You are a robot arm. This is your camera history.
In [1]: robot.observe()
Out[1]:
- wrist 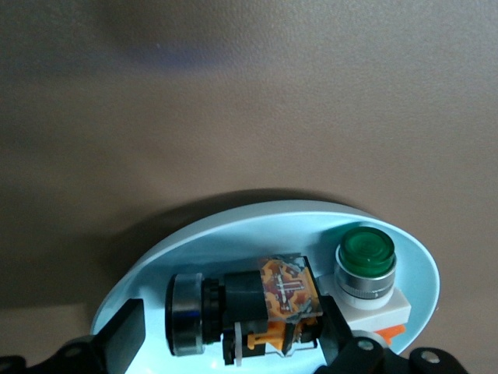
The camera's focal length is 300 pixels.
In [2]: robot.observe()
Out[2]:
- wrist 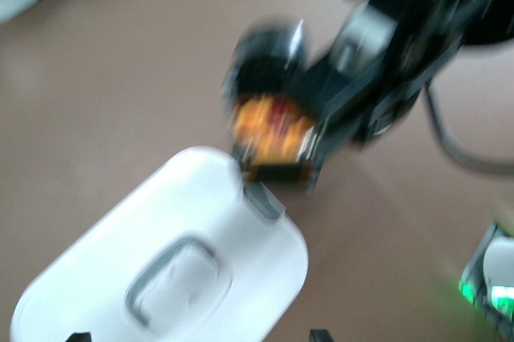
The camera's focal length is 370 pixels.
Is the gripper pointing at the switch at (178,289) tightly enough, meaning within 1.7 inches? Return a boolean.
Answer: false
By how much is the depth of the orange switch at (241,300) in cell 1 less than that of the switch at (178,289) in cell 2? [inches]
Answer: 12.2 inches
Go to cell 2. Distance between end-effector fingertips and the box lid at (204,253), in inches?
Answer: approx. 11.5 inches
